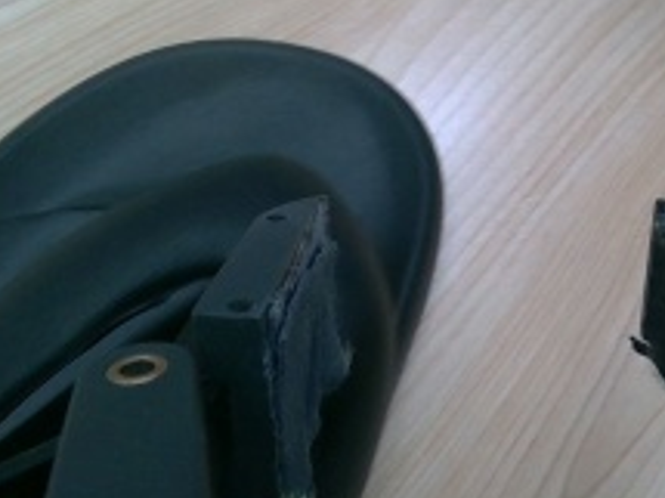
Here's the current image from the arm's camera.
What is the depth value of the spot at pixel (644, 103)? roughly 21.7 cm
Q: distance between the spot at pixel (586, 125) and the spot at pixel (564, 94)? roughly 1.3 cm
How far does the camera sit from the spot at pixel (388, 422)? roughly 17.0 cm
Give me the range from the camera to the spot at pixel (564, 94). roughly 21.5 cm
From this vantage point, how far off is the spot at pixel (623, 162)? roughly 20.6 cm
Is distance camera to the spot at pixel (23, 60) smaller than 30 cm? yes
